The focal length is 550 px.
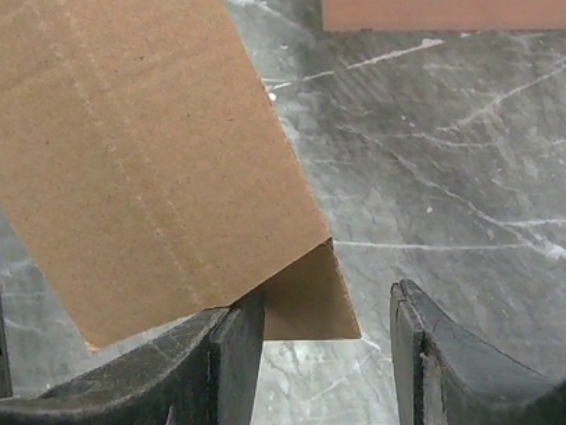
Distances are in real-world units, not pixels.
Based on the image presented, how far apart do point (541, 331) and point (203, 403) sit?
37.1cm

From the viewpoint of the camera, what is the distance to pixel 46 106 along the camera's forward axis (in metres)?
0.113

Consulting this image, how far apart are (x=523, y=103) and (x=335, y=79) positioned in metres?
0.177

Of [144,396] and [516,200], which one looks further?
[516,200]

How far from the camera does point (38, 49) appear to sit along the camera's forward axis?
111 millimetres

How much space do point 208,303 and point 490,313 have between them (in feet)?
1.132

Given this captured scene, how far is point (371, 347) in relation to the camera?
408 mm

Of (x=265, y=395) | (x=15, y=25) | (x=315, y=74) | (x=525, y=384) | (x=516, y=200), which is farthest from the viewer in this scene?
(x=315, y=74)

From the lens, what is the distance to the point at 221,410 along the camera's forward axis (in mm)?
115

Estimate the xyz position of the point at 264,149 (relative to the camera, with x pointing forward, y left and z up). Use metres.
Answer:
(0.122, 0.004, 0.014)

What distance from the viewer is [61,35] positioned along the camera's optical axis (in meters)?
0.111

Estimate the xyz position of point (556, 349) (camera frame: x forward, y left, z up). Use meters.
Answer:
(0.395, -0.210, -0.105)

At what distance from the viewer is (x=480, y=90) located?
1.625ft

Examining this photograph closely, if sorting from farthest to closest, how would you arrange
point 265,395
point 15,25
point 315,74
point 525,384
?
1. point 315,74
2. point 265,395
3. point 15,25
4. point 525,384

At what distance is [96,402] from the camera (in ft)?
0.244

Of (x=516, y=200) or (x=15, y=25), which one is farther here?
(x=516, y=200)

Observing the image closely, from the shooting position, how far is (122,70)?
0.370 ft

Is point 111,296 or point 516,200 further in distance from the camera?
point 516,200

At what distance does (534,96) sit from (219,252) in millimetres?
459

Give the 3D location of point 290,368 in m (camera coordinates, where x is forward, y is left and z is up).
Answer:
(0.407, -0.006, -0.116)

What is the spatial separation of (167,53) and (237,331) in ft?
0.212

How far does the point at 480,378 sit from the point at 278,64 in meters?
0.477

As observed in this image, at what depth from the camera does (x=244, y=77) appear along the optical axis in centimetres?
12.1
